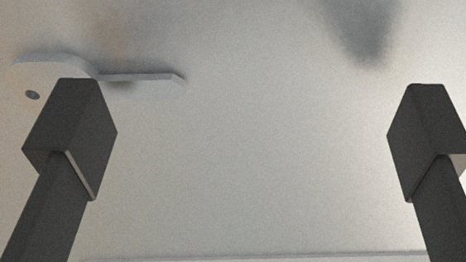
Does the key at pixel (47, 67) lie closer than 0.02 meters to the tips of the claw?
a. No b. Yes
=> a
